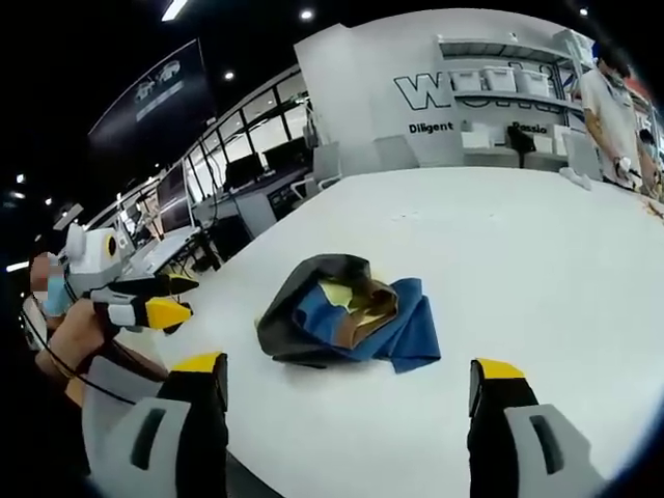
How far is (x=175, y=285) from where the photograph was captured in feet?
0.68

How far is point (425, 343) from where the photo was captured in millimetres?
232

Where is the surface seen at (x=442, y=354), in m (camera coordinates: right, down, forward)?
(0.112, 0.108, 0.216)

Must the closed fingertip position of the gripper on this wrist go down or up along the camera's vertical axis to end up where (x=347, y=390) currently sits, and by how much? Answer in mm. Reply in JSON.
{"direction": "down", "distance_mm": 90}

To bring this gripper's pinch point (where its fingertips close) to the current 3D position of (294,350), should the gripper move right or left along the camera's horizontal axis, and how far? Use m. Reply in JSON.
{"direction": "left", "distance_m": 0.067}

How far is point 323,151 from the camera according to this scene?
2.14 meters

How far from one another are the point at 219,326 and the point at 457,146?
8.888ft

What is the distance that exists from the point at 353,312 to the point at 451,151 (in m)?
2.60

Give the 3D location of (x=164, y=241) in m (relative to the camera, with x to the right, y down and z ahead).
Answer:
(-0.682, -0.071, 0.621)

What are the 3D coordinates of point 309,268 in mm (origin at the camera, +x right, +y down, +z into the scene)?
(-42, 10, 262)

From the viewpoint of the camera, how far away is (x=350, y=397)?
8.01 inches

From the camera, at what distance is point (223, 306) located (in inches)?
16.34

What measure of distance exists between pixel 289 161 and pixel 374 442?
3.61 metres

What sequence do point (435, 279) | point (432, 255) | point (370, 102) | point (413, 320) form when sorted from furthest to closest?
point (370, 102) → point (432, 255) → point (435, 279) → point (413, 320)

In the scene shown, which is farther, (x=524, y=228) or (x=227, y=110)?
(x=227, y=110)

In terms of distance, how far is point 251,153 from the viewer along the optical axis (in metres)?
3.81

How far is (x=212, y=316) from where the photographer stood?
0.39m

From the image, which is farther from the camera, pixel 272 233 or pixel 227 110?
pixel 227 110

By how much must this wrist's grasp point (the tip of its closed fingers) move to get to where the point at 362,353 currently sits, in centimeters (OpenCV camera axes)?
(0.9, 4.7, 9.7)

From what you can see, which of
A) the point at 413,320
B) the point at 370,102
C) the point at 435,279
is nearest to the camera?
the point at 413,320

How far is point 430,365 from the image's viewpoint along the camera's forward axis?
0.689ft

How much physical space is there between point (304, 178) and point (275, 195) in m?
0.41

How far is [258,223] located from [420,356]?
7.871 ft

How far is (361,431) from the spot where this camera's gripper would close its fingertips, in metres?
0.12

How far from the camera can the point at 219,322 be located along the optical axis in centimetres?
37.2

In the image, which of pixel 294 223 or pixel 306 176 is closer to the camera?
pixel 294 223

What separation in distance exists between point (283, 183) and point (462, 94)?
2.02 meters
